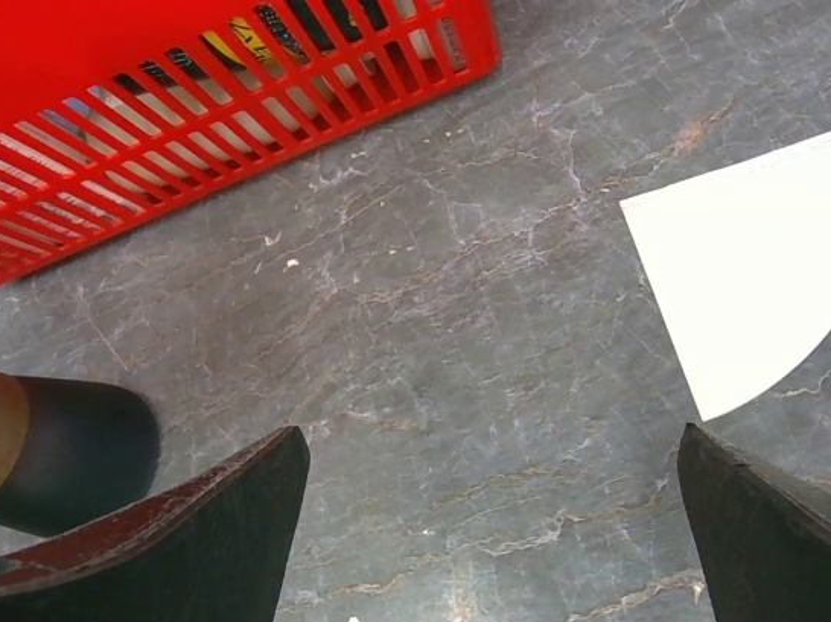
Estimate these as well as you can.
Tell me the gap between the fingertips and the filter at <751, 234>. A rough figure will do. 21 cm
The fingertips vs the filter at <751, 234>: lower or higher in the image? lower
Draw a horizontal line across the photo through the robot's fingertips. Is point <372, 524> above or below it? below
